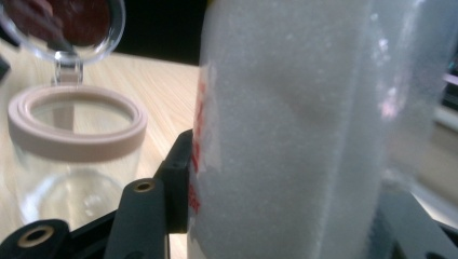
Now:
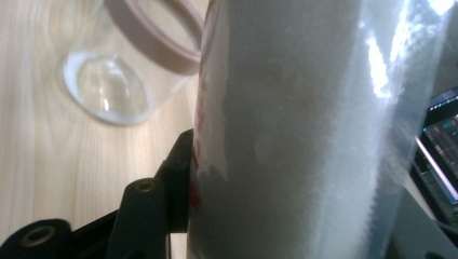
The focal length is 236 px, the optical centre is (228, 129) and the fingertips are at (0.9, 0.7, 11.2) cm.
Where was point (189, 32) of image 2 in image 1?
[125, 116]
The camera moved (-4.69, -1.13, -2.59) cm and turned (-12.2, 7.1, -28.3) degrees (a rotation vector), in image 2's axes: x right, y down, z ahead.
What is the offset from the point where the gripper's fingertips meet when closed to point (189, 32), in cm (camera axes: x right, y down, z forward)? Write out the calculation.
Same point in image 1: (125, 116)
Lens distortion: small
With the camera's turn undone = (125, 116) rotated by (12.2, -7.1, 28.3) degrees = (116, 2)
Shift in x = 116 - 189 = -73 px
Pixels from centre = 116 - 228 = -112 px
Depth = (focal length · move right - pixels from centre · move ahead) / shift = (236 · (-4.69) - (-112) · (-2.59)) / (-73) = (-1106.84 - 290.08) / (-73) = -1396.92 / (-73) = 19.1 cm
Right of the camera = (x - centre x) · depth / focal length = (189 - 228) · 19.1 / 236 = -3.2 cm
Down from the camera = (y - centre y) · depth / focal length = (32 - 129) · 19.1 / 236 = -7.9 cm
From the fingertips = (right, down, depth) - fingertips = (-3.2, -7.9, 19.1) - (0.9, 0.7, 11.2) = (-4.1, -8.6, 7.9) cm
Between the fingers? no
